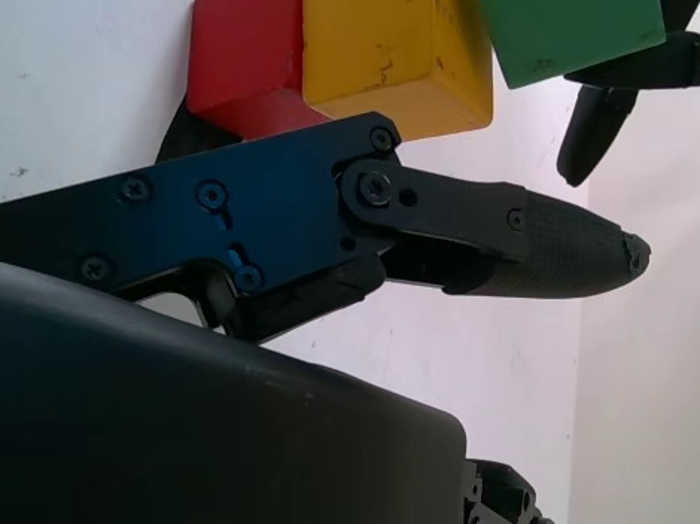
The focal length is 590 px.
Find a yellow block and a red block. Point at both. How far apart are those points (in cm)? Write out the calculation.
Yellow block: at (393, 24), depth: about 17.0 cm
Red block: at (245, 87), depth: about 18.9 cm
Gap in the image plane: about 5.0 cm
Depth gap = 18.9 - 17.0 = 1.9 cm
Straight-line distance = sqrt(gap in the image plane^2 + depth gap^2) = sqrt(5.0^2 + 1.9^2) = 5.3 cm
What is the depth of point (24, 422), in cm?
5.0
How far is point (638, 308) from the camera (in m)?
0.718
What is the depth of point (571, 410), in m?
0.600
